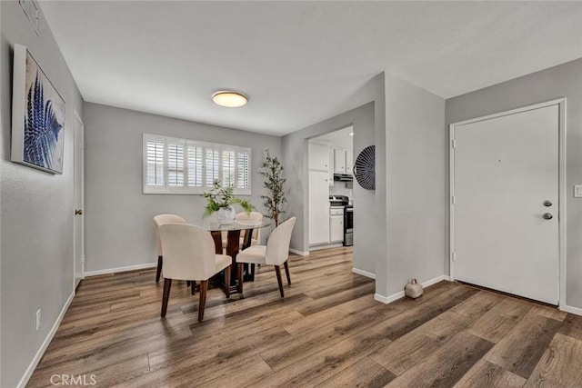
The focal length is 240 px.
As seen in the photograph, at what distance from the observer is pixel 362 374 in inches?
60.5

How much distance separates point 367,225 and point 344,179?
2.58 m

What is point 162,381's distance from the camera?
58.2 inches

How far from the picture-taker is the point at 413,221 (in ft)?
9.46

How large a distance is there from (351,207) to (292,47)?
3.92m

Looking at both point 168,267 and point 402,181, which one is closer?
point 168,267

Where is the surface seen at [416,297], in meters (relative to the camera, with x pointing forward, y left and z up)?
(2.69, -1.38, -1.14)

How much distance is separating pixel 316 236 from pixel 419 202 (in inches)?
95.6

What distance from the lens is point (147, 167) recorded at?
3.84 m

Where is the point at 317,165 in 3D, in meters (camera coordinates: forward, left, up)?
(4.98, -0.55, 0.57)

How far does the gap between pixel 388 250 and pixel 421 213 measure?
750 mm

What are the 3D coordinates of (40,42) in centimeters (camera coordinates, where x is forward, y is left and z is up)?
(175, 179, 109)

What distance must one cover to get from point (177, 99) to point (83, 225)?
2.13 m

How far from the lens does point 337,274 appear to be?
351cm

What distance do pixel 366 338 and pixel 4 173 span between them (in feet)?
8.20

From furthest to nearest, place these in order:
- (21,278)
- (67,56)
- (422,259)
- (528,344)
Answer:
(422,259) > (67,56) > (528,344) > (21,278)

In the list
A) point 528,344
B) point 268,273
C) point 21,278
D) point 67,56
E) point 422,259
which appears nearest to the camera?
point 21,278

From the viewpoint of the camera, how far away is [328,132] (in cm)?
420

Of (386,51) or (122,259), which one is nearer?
(386,51)

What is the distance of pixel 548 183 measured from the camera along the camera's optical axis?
2.47 metres

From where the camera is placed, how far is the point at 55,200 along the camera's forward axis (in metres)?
2.06

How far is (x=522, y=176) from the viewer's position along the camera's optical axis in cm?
265

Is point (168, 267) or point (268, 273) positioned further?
point (268, 273)
